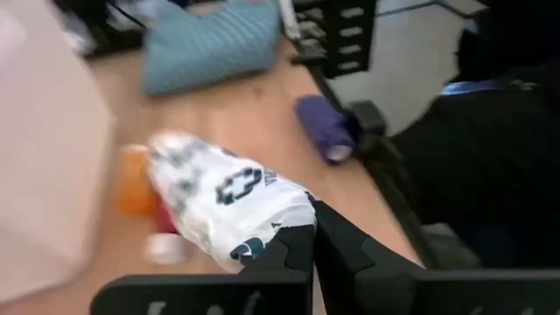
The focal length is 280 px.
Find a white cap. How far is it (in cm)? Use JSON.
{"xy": [166, 253], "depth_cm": 25.8}
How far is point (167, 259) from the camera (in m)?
0.261
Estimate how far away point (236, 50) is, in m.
0.436
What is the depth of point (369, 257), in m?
0.063
